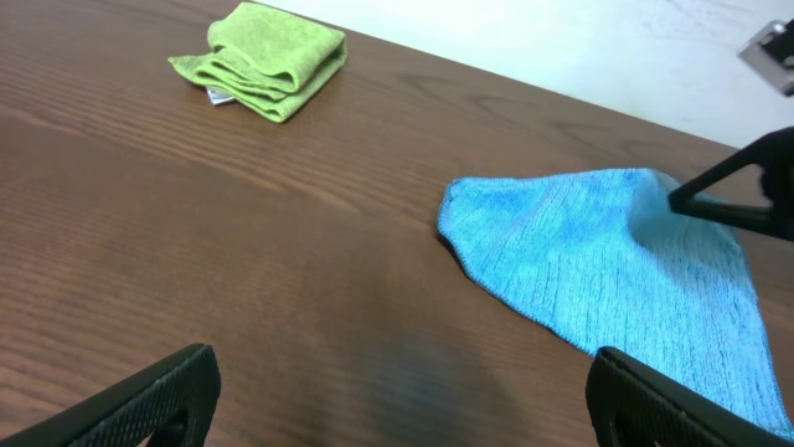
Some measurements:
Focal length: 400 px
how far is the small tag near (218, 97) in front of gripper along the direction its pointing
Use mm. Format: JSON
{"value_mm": 308}
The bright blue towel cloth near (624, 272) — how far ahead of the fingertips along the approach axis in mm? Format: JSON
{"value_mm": 219}
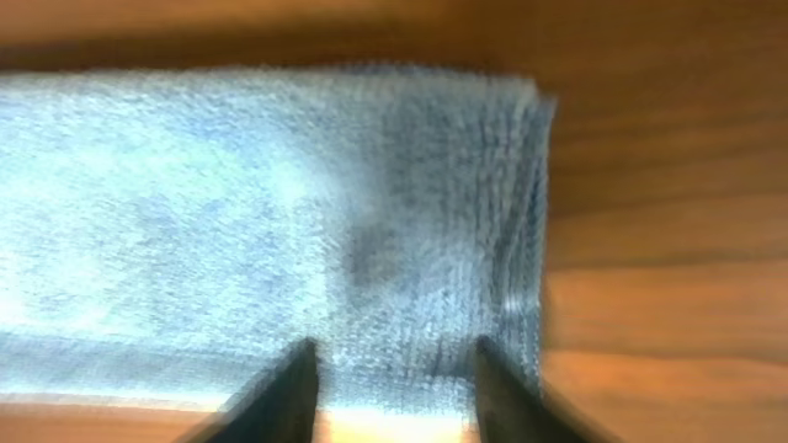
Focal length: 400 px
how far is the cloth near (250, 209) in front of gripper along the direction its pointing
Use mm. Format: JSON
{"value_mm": 31}
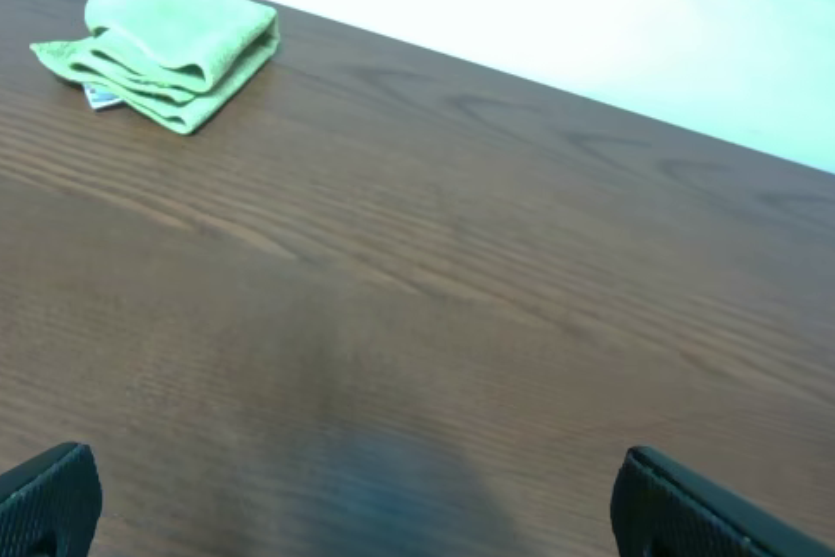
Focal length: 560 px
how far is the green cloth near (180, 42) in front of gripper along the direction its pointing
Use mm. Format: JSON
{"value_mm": 350}
